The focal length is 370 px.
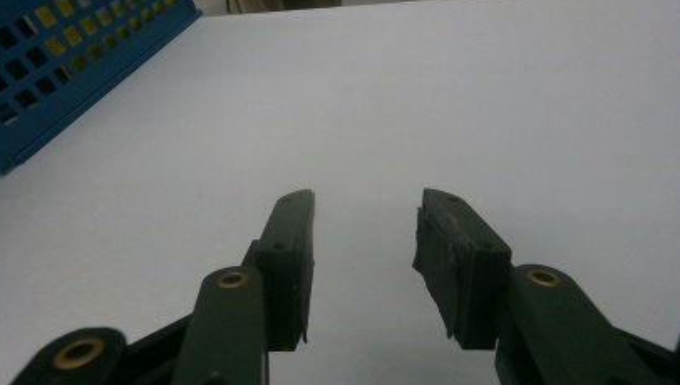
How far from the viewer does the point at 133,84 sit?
1.025ft

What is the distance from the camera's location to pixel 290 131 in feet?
0.758

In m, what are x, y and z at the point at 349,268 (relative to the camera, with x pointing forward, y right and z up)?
(0.158, 0.004, -0.033)

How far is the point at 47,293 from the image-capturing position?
171mm

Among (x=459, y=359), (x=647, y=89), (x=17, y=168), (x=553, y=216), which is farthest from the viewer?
(x=17, y=168)

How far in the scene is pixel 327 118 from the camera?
236 millimetres

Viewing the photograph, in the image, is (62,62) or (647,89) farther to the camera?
(62,62)

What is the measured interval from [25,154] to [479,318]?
31.1 centimetres

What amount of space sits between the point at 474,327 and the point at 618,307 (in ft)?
0.304

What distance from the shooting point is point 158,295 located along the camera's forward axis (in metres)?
0.162

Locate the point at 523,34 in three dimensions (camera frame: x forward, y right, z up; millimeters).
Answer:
(274, 137, 118)

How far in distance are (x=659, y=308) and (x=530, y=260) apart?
0.042m

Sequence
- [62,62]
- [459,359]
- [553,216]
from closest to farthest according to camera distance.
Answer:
[459,359] < [553,216] < [62,62]

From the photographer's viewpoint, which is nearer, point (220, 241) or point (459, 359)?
point (459, 359)

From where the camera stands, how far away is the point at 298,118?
9.46 inches

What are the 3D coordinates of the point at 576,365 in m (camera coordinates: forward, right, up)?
(0.049, 0.032, -0.024)

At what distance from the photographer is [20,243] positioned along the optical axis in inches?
7.77

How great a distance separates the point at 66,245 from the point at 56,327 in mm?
51

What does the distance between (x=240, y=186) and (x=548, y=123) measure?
175 mm

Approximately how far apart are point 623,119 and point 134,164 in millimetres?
287

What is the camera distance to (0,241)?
200mm

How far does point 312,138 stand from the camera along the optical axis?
0.733 ft
